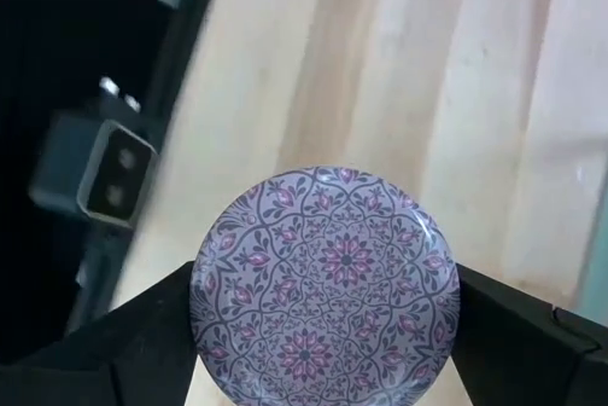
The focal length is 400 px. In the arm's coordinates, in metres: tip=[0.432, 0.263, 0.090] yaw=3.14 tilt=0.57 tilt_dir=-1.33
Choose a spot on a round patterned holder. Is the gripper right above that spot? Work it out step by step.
Round patterned holder: pixel (326, 296)
Going straight down, the gripper lands at: (327, 283)
Gap right in the picture ~ 0.001 m
Gap up in the picture ~ -0.004 m
Picture right, in the arm's axes = (cos(yaw), sin(yaw)) = (cos(3.14), sin(3.14)) = (-1.000, 0.002)
Picture up, in the arm's axes = (-sin(yaw), cos(yaw)) = (-0.002, -1.000)
Move = gap right * picture right + gap up * picture up = 0.001 * (-1.000, 0.002) + (-0.004) * (-0.002, -1.000) = (-0.001, 0.004) m
Goal = tip + move = (0.432, 0.263) + (-0.001, 0.004) = (0.431, 0.267) m
Distance to move = sqrt((-0.001)**2 + 0.004**2) = 0.004 m
Lined up (within 0.02 m)? 0.004 < 0.02, so yes
